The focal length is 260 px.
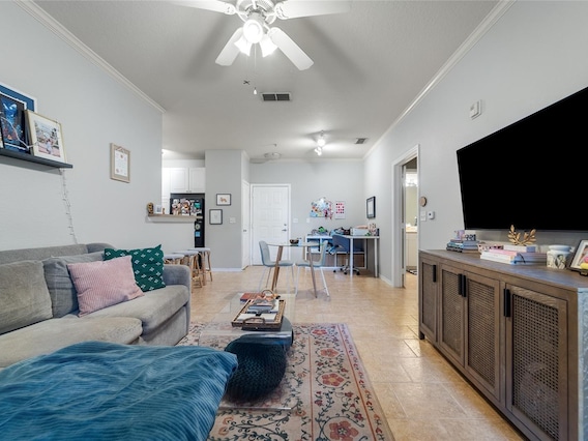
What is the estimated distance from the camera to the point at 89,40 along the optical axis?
2389mm

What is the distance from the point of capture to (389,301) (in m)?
3.54

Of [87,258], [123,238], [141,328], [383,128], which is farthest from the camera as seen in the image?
[383,128]

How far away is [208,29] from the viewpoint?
2201 mm

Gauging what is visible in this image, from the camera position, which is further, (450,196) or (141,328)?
(450,196)

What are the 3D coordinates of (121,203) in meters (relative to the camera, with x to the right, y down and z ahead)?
(-1.96, -0.19, 3.02)

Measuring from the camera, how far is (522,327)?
4.11ft

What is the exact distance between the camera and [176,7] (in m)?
2.00

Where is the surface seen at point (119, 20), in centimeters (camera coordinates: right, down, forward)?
(-141, -162, 214)

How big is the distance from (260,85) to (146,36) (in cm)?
116

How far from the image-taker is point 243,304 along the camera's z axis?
7.74 ft

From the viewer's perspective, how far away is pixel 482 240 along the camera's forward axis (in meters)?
2.15

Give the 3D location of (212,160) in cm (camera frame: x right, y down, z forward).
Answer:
(-178, -131, 581)

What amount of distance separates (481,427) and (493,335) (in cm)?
47

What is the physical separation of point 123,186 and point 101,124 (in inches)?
27.0

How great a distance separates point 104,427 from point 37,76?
2659 mm

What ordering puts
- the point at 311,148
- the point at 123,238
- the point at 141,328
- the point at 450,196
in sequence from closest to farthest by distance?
the point at 141,328 → the point at 450,196 → the point at 123,238 → the point at 311,148

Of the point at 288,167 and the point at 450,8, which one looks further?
the point at 288,167

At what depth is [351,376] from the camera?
1.82 metres

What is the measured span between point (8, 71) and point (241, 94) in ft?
6.61

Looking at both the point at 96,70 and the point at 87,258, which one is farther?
the point at 96,70

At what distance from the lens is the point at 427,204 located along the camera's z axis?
3.06m

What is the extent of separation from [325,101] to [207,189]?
3454 millimetres
